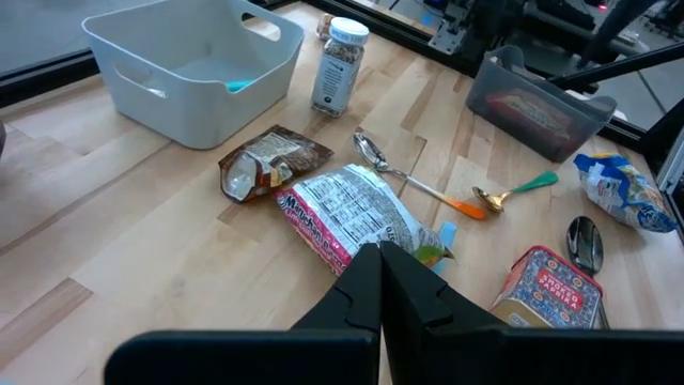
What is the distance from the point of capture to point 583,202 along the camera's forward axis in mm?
461

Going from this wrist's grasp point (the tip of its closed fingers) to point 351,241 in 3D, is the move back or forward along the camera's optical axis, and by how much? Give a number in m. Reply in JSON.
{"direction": "forward", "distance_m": 0.142}

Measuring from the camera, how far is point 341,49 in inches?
15.22

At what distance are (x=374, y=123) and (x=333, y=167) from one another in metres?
0.12

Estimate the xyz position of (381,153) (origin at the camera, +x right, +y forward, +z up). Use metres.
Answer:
(0.041, 0.400, 0.049)

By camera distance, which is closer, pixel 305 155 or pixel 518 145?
pixel 305 155

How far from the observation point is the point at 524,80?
491mm

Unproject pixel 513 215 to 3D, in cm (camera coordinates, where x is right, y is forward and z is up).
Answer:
(19.7, 40.4, -2.3)

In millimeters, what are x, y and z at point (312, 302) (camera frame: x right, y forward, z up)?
(-25, 265, -81)

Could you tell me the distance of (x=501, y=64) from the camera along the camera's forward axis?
522 mm

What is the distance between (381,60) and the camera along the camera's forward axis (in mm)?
605

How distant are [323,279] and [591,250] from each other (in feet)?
0.97

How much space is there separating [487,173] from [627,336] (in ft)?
1.46

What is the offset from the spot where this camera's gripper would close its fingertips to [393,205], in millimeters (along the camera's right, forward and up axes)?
(28, 164, 11)

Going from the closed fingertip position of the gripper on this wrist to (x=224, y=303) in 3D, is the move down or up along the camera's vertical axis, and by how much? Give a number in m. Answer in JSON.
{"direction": "down", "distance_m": 0.058}

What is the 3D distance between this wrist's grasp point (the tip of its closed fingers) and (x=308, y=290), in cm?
17.4

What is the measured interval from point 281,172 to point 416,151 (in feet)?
0.63

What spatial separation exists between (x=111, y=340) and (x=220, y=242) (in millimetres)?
96

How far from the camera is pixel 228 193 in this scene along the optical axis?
0.31m

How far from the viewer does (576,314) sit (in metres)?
0.27

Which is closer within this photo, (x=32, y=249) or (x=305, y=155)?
(x=32, y=249)

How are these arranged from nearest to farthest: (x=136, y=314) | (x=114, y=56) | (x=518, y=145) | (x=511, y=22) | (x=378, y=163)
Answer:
(x=136, y=314)
(x=114, y=56)
(x=378, y=163)
(x=518, y=145)
(x=511, y=22)

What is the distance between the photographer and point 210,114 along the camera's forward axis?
0.32 metres

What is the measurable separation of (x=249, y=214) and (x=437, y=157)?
0.25 m

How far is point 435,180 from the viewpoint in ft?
1.35

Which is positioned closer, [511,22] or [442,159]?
[442,159]

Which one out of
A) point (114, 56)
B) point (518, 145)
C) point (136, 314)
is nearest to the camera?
point (136, 314)
